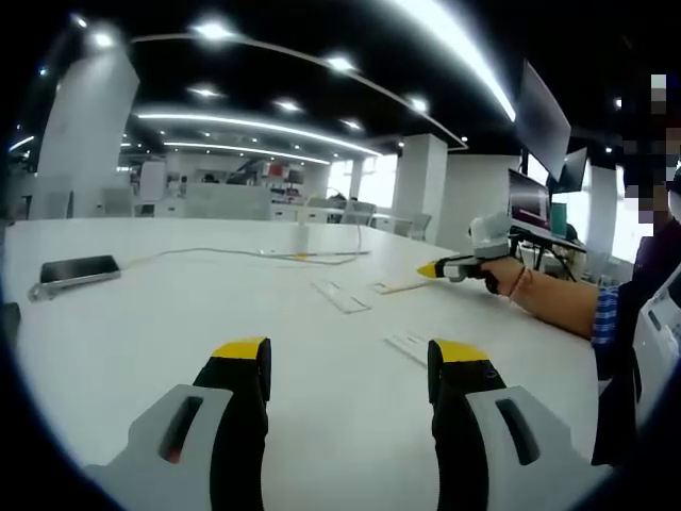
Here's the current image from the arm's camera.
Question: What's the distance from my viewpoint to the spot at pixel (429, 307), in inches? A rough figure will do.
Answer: 12 inches

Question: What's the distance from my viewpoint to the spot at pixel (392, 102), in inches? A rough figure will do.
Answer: 132 inches

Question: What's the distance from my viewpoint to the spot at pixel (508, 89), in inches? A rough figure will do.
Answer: 70 inches

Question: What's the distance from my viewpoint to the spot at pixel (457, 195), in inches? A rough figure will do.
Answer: 185 inches

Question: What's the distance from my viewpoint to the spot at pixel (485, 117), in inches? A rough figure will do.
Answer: 113 inches

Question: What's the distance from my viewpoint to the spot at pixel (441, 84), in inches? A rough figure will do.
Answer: 95 inches

